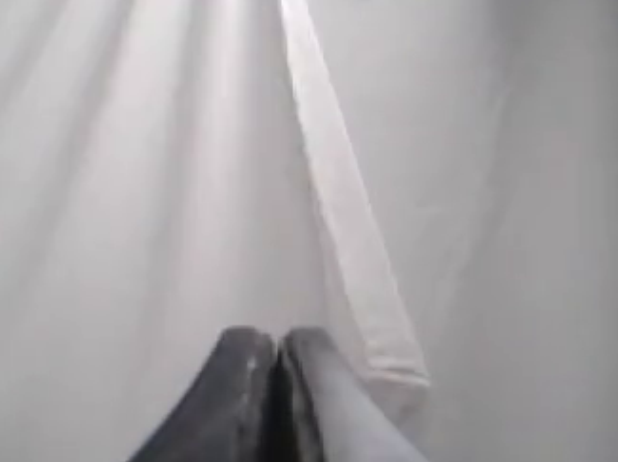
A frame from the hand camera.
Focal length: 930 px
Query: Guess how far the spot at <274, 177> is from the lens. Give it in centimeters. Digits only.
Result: 99.9
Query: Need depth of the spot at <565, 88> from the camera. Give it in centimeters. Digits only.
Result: 105.3
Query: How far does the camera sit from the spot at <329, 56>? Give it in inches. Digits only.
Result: 44.0
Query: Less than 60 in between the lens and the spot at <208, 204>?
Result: yep
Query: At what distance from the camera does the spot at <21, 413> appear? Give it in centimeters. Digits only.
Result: 83.6
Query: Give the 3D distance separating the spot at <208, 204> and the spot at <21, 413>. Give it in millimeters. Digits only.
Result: 264
